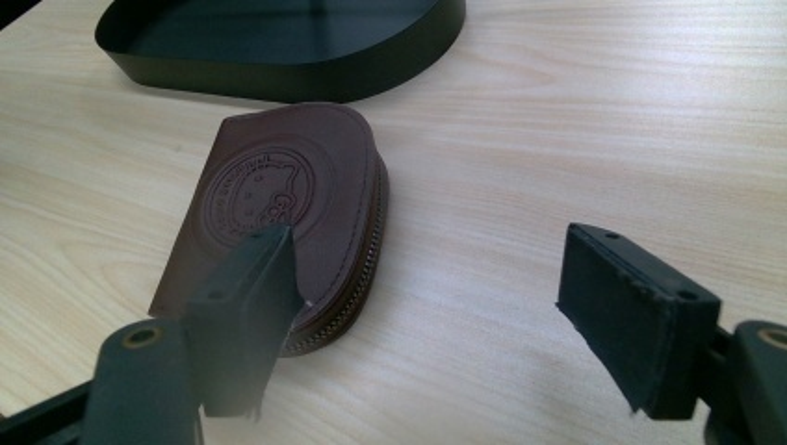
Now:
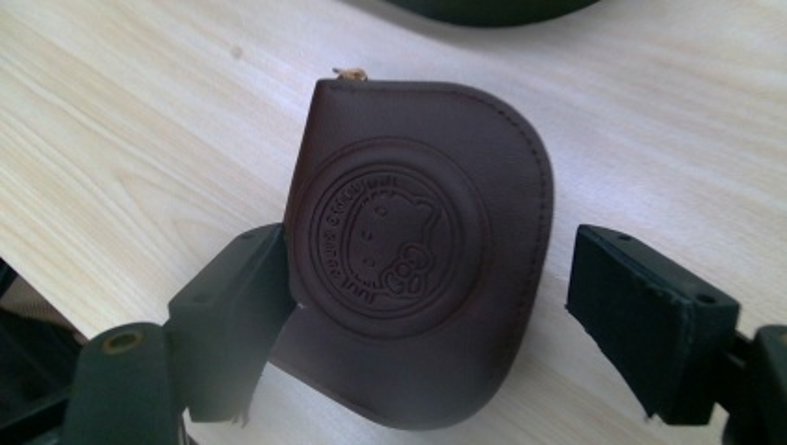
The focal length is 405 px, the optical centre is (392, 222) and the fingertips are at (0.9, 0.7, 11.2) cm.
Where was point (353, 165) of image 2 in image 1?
[239, 157]
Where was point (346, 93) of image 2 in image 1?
[239, 121]
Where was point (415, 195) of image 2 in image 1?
[282, 163]
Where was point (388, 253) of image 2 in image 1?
[263, 202]
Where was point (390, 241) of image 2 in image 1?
[264, 195]
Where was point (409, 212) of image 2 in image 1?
[278, 174]
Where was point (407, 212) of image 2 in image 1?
[276, 174]
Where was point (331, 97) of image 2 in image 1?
[229, 126]
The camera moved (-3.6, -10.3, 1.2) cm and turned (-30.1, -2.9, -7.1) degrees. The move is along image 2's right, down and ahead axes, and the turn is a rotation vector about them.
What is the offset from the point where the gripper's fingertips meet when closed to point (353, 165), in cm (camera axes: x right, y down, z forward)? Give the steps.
Match in image 1: (239, 157)
Lens distortion: small
With the camera's turn undone = (239, 157) rotated by (30.1, 2.9, 7.1) degrees = (250, -129)
Parallax in y = -129 − 165 = -294 px
Pixels from centre = -129 − 222 = -351 px
Depth = (focal length × move down − pixels from centre × move ahead) / parallax = (405 × (-10.3) − (-351) × 1.2) / (-294) = (-4171.5 − (-421.2)) / (-294) = -3750.3 / (-294) = 12.8 cm
Right of the camera = (x − centre x) × depth / focal length = (353 − 392) × 12.8 / 405 = -1.2 cm
Down from the camera = (y − centre y) × depth / focal length = (165 − 222) × 12.8 / 405 = -1.8 cm
From the fingertips = (right, down, depth) − fingertips = (-1.2, -1.8, 12.8) − (0.9, 0.7, 11.2) = (-2.1, -2.5, 1.6) cm
Between the fingers? no
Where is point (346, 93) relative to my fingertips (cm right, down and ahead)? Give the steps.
Match in image 1: (239, 121)
Lens distortion: small
With the camera's turn undone = (239, 121) rotated by (30.1, 2.9, 7.1) degrees = (246, -191)
Parallax in y = -191 − 93 = -284 px
Pixels from centre = -191 − 222 = -413 px
Depth = (focal length × move down − pixels from centre × move ahead) / parallax = (405 × (-10.3) − (-413) × 1.2) / (-284) = (-4171.5 − (-495.6)) / (-284) = -3675.9 / (-284) = 12.9 cm
Right of the camera = (x − centre x) × depth / focal length = (346 − 392) × 12.9 / 405 = -1.5 cm
Down from the camera = (y − centre y) × depth / focal length = (93 − 222) × 12.9 / 405 = -4.1 cm
From the fingertips = (right, down, depth) − fingertips = (-1.5, -4.1, 12.9) − (0.9, 0.7, 11.2) = (-2.4, -4.8, 1.7) cm
Between the fingers? no
